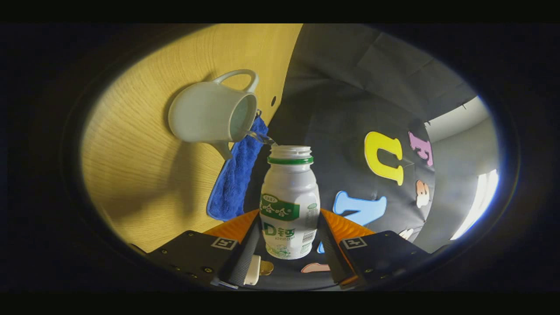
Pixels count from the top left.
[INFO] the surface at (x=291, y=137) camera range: 53.0 centimeters.
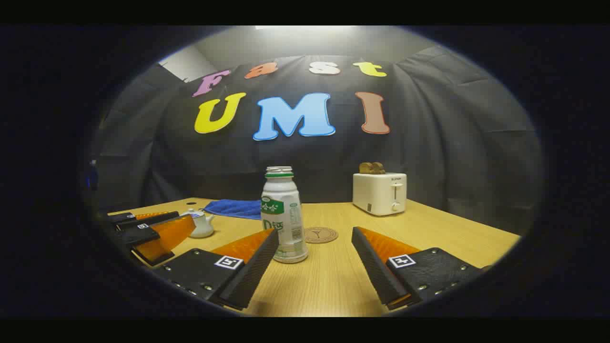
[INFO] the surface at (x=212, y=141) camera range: 57.6 centimeters.
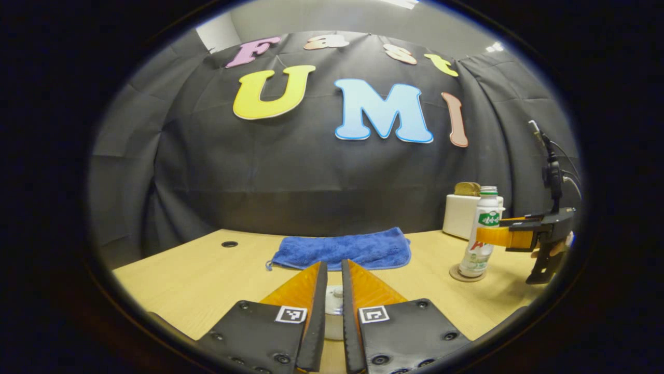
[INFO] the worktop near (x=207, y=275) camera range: 24.8 centimeters.
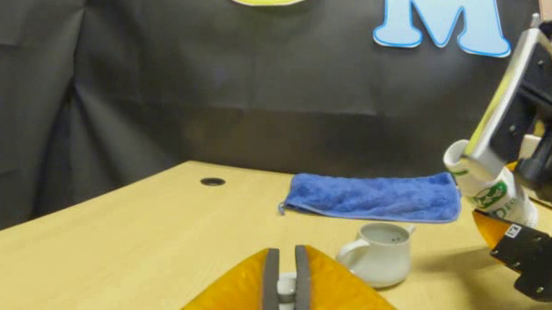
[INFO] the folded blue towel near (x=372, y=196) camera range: 57.1 centimeters.
